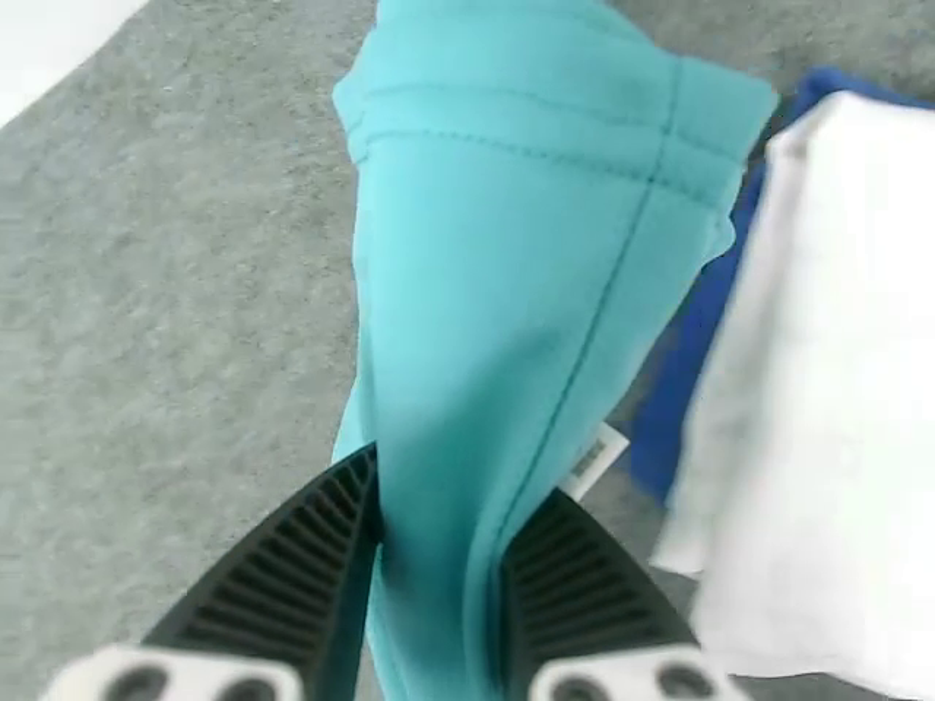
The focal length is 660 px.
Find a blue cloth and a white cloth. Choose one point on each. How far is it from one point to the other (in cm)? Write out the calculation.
Blue cloth: at (669, 415), depth ≈ 23.7 cm
White cloth: at (820, 365), depth ≈ 19.1 cm
Offset across the image ≈ 3.5 cm
Depth offset = 23.7 − 19.1 = 4.6 cm
Straight-line distance = √(offset across the image² + depth offset²) = √(3.5² + 4.6²) = 5.8 cm
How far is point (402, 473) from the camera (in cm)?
12.2
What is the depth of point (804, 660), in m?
0.194
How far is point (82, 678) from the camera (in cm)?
7.0
